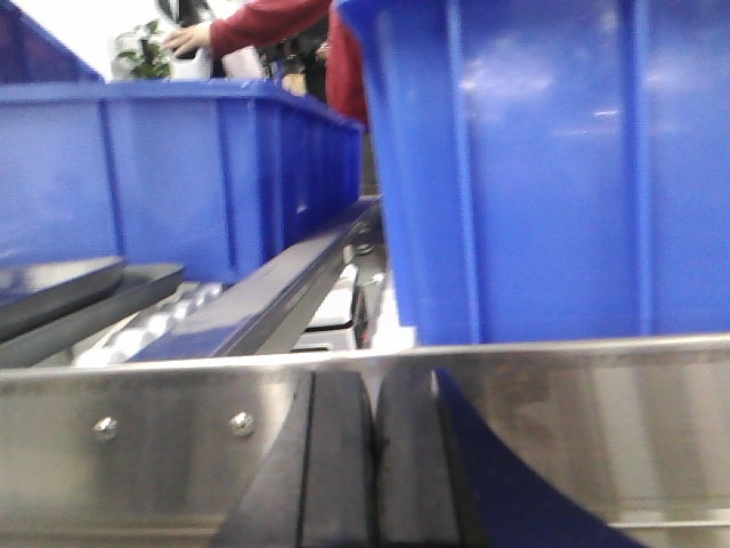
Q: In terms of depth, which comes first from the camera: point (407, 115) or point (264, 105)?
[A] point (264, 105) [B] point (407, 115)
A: [B] point (407, 115)
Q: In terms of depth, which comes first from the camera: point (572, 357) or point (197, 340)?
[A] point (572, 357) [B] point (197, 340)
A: [A] point (572, 357)
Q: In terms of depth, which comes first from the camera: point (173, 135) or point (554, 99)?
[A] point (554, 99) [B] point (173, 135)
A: [A] point (554, 99)
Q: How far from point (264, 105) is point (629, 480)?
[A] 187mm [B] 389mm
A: [B] 389mm
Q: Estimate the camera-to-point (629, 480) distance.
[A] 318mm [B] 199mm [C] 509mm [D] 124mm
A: [B] 199mm
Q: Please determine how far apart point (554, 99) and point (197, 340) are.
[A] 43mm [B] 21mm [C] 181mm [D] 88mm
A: [C] 181mm
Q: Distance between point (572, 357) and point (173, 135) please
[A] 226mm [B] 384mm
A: [B] 384mm
